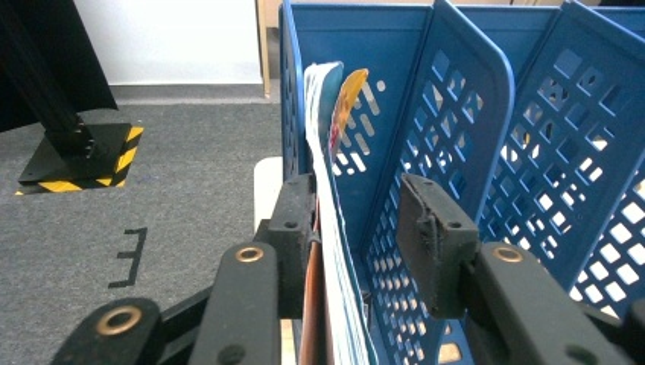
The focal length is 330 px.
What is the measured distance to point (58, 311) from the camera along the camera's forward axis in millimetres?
891

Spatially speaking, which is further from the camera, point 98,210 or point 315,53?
point 98,210

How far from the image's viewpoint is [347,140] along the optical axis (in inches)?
9.70

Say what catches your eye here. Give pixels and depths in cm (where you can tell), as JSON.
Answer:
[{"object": "blue divider", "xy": [448, 130], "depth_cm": 18.1}, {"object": "pages", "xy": [335, 251]}]

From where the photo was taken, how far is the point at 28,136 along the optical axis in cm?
131.9

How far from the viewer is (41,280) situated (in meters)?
0.94

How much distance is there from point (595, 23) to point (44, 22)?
1451 millimetres

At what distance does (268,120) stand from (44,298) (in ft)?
3.21

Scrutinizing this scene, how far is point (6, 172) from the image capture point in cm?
118.9

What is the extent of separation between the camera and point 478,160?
0.15 metres

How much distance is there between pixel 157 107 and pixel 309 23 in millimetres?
1525

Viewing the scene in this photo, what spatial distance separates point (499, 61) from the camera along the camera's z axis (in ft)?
0.44

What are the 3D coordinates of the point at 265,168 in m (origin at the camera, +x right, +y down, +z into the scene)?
(-0.080, -0.020, 0.456)

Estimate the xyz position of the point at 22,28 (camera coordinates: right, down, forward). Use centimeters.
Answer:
(-85.0, -43.6, 92.8)

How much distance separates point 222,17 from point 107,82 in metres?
0.53

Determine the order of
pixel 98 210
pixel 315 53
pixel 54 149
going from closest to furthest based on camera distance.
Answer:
pixel 315 53, pixel 98 210, pixel 54 149

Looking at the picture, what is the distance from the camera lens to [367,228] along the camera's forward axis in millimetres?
328

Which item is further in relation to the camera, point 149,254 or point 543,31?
point 149,254
